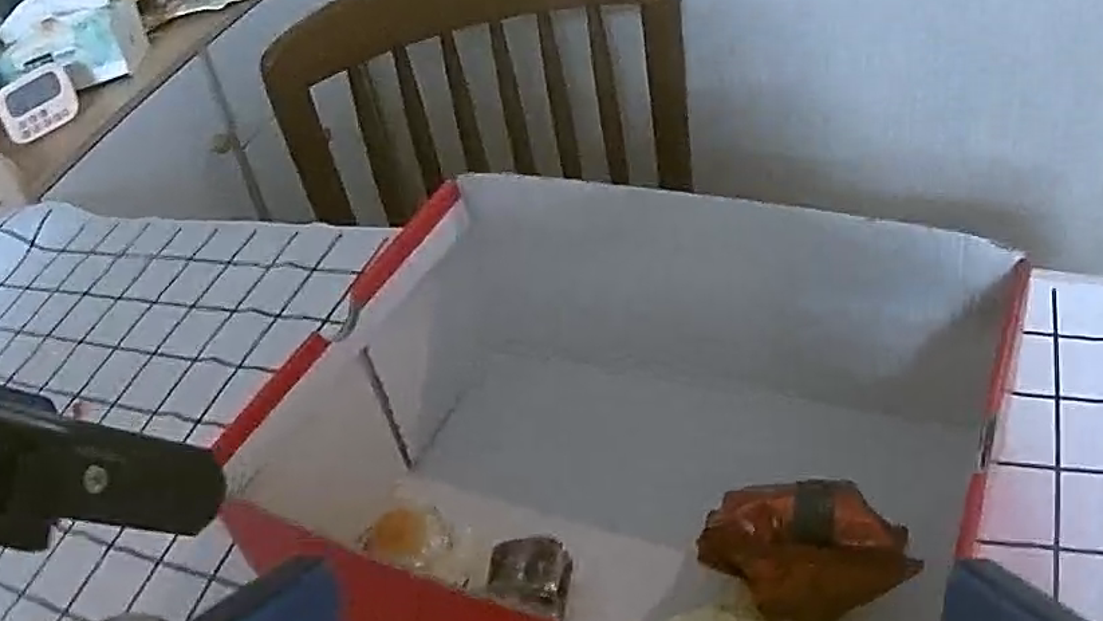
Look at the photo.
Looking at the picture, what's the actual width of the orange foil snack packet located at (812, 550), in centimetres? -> Looks like 6.4 centimeters.
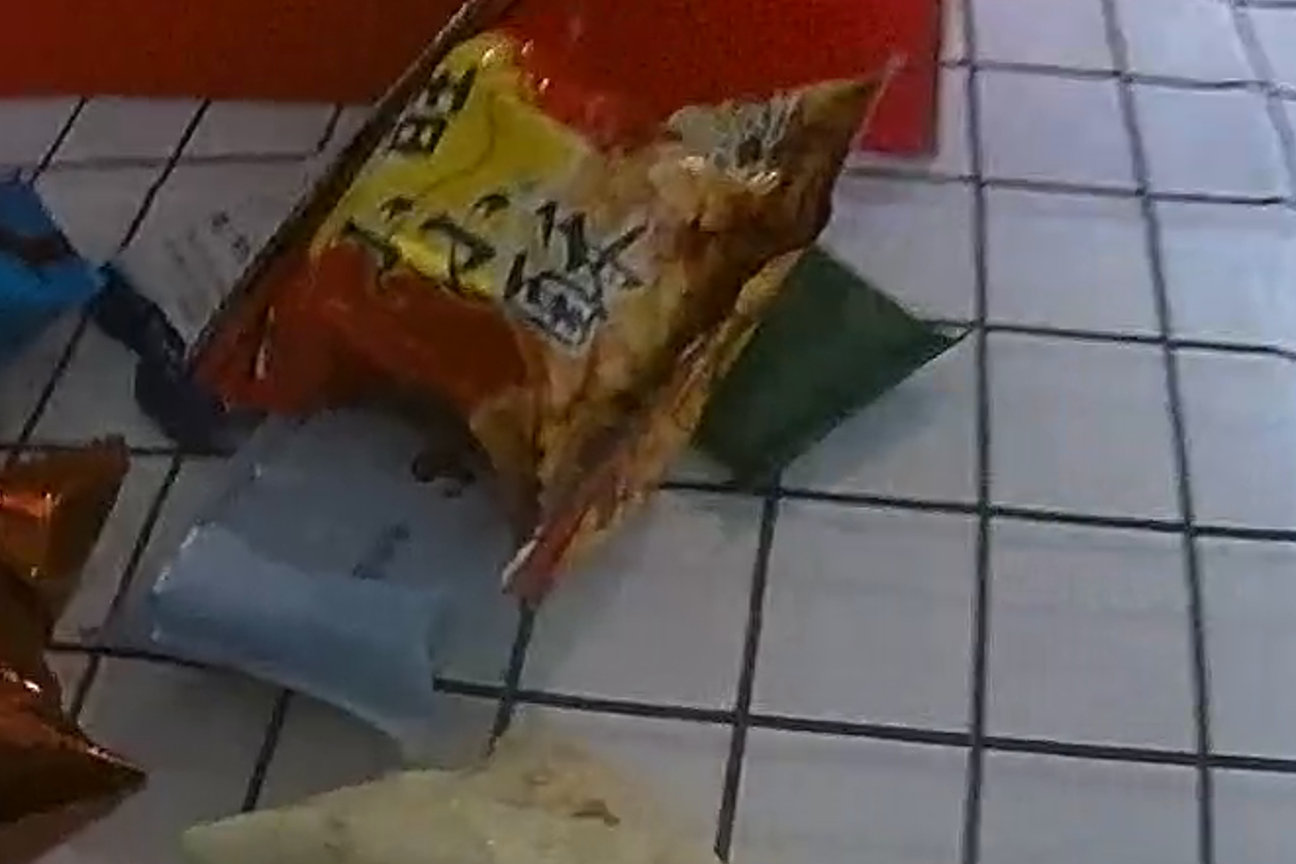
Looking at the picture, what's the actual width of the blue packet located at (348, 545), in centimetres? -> Looks like 5.1 centimeters.
